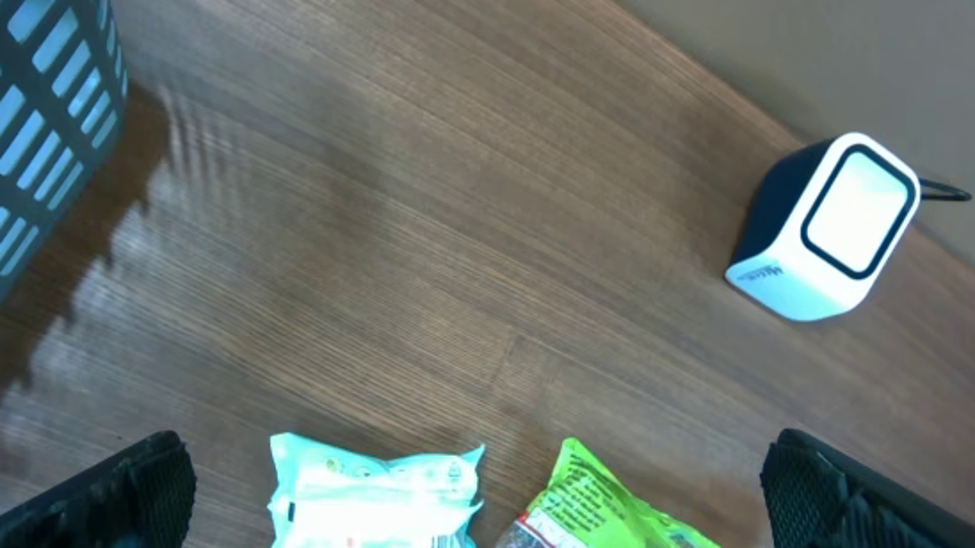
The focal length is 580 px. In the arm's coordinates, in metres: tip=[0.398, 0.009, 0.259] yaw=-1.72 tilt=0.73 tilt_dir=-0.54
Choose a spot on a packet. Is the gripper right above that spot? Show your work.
Packet: at (370, 515)
Spot straight below the gripper: (335, 400)
Error right in the picture ~ 0.018 m
Error up in the picture ~ -0.059 m
Picture right, in the arm's axes = (cos(yaw), sin(yaw)) = (cos(-1.72), sin(-1.72)) = (-0.149, -0.989)
Picture up, in the arm's axes = (-sin(yaw), cos(yaw)) = (0.989, -0.149)
Move = error right * picture right + error up * picture up = 0.018 * (-0.149, -0.989) + (-0.059) * (0.989, -0.149) = (-0.061, -0.009) m
Goal = tip + move = (0.398, 0.009) + (-0.061, -0.009) = (0.337, 0.000) m
Distance to move = sqrt((-0.061)**2 + (-0.009)**2) = 0.062 m
Lined up (within 0.02 m)? 0.062 >= 0.02, so no
